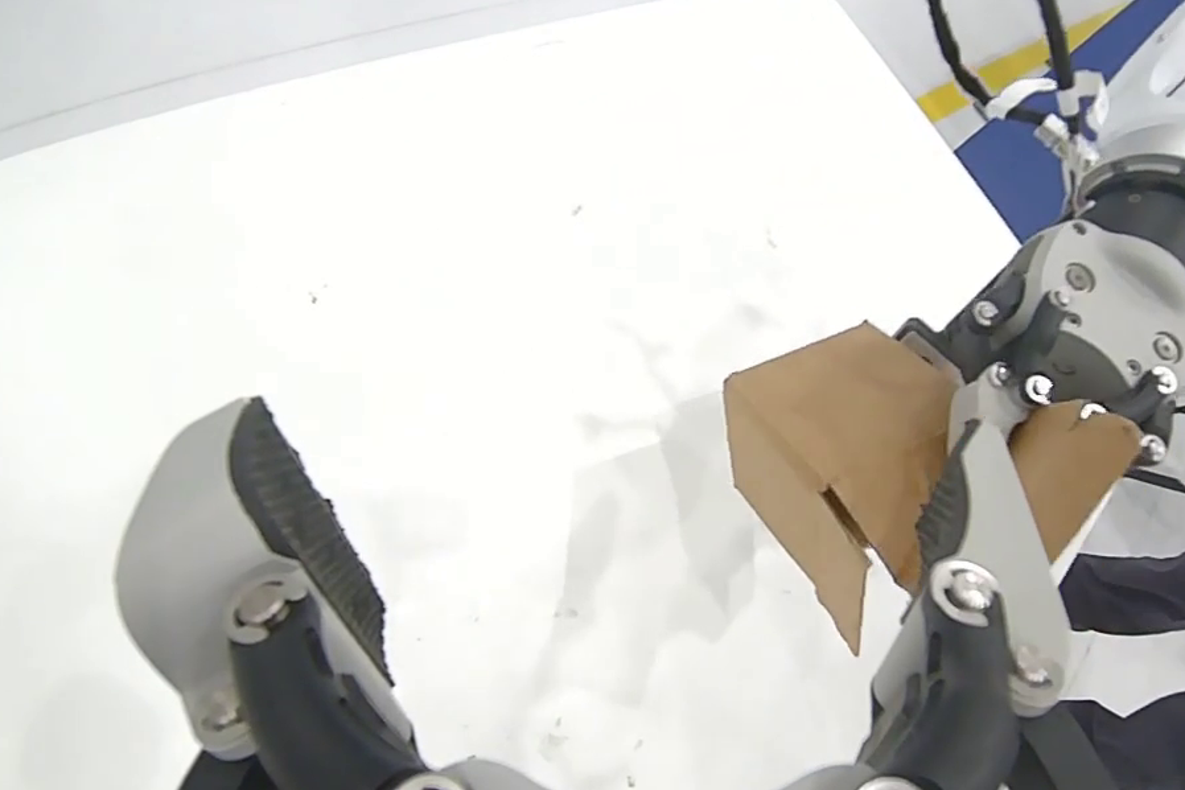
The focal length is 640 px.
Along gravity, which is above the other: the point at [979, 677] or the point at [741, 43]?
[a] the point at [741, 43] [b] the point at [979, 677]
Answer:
b
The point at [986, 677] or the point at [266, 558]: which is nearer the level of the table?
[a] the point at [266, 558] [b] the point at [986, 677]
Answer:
a
